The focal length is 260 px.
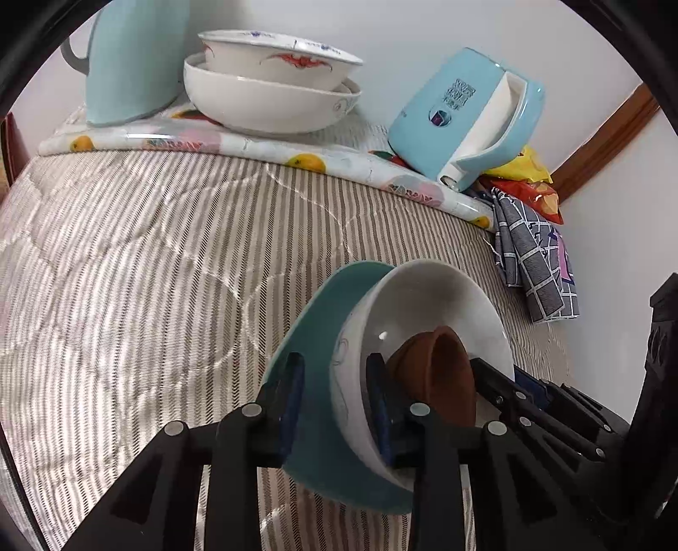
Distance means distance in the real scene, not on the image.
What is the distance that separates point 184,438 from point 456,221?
0.352 metres

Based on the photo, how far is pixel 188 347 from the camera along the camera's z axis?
0.137 m

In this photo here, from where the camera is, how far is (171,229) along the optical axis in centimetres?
16.0

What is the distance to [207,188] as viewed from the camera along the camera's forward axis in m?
0.185

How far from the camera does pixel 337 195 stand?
0.237 m

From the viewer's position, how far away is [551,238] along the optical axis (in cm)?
32.2

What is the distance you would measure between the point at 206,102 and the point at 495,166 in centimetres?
30.1

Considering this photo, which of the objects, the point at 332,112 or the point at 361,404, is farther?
the point at 332,112

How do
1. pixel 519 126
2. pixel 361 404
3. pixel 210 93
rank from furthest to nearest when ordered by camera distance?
pixel 519 126
pixel 210 93
pixel 361 404

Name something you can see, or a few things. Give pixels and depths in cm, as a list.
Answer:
- teal plate (314,339): 12.9 cm

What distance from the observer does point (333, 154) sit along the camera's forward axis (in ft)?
0.743

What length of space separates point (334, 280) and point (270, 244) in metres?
0.069

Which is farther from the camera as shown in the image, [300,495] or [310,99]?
[310,99]

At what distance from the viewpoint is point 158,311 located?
137mm

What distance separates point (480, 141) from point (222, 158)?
275 millimetres

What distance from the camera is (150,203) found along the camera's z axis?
15.9cm

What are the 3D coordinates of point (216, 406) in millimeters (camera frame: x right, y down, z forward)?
(-69, 65, 131)

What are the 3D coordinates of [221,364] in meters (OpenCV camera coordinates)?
(-0.068, 0.042, 0.142)
